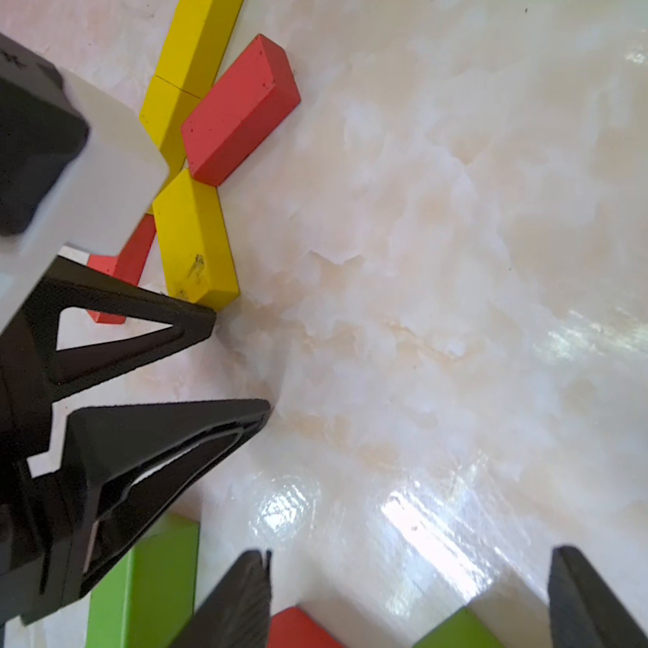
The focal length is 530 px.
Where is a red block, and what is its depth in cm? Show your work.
Position in the image: (250, 99)
Opposite edges: (189, 169), (287, 59)
Apparent span = sqrt((287 - 189)^2 + (169 - 59)^2) = 147 px
Actual span: about 6.4 cm
Distance = focal length * actual span / apparent span = 530 * 6.4 / 147 = 23.1 cm
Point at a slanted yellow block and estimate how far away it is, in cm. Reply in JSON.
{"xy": [172, 103], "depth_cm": 25.7}
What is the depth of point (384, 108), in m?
0.198
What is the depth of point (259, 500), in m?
0.210
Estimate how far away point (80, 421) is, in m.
0.154
